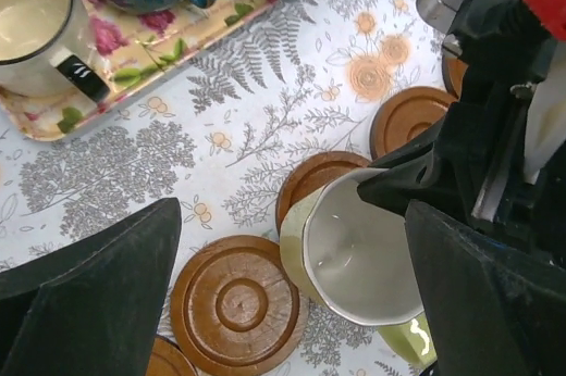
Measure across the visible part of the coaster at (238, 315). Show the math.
True size ≈ 10.8 cm
Edge pixels: (203, 247), (268, 370)
Apparent size = √((268 − 203)² + (370 − 247)²) = 139 px
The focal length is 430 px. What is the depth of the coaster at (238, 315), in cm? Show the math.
Distance = focal length × true size ÷ apparent size = 430 × 10.8 ÷ 139 = 33.4 cm
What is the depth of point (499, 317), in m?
0.084
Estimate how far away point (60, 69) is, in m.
0.264
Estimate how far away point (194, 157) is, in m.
0.354
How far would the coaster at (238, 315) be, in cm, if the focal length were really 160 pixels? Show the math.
Distance = focal length × true size ÷ apparent size = 160 × 10.8 ÷ 139 = 12.4 cm
